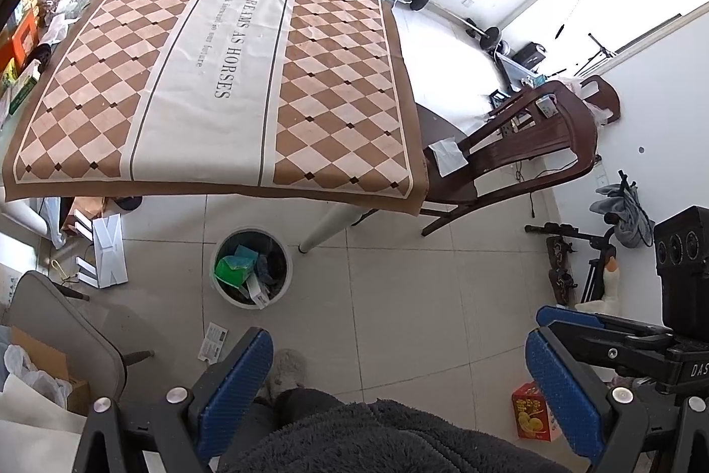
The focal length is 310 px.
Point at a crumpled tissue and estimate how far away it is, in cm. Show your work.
Pixel: (448, 156)
Endpoints: (439, 140), (455, 170)
Size in the image = sqrt((455 - 439)^2 + (170 - 140)^2) = 34 px
Real size ≈ 12.8 cm
Distance from the camera = focal length * real size / size in the image = 310 * 12.8 / 34 = 116.7 cm
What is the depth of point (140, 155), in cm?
32.5
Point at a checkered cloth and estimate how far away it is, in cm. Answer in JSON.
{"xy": [218, 82], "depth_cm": 41.9}
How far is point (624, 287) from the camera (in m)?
1.56
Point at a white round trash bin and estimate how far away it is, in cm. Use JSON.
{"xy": [252, 267], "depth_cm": 83.4}
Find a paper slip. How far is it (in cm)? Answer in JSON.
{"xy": [213, 340], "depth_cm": 86.9}
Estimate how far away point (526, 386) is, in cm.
149.6
